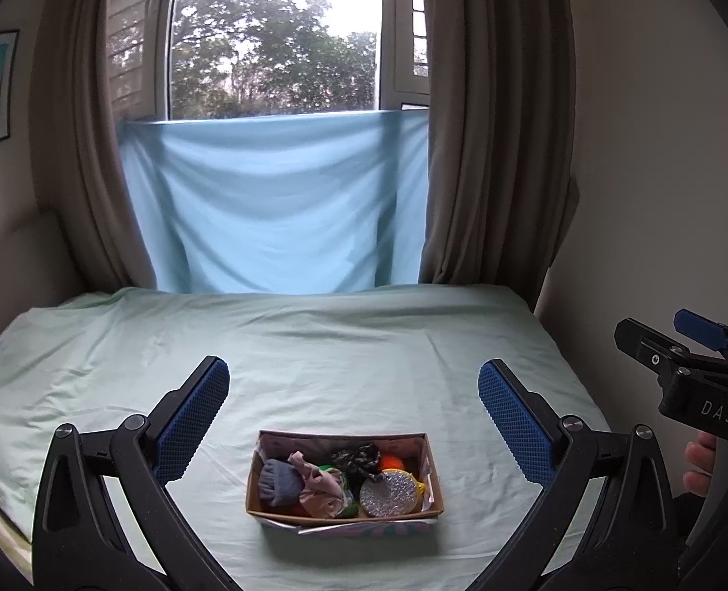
Along the camera's viewing axis, the light blue sheet at (278, 206) is 1003mm out.
The z-distance from the camera to the dark patterned cloth at (357, 458) is 458mm.
In this image, the depth of the spot at pixel (394, 121) is roughly 895mm.
Between the small cardboard box at (340, 509) and the bed at (355, 347), the one lying at greater depth is the bed.
Measured from the camera, the orange ball at (394, 461) is 469mm away.
For the blue-grey sock at (279, 482) versus the spot at pixel (117, 242), closer to the camera is the blue-grey sock at (279, 482).
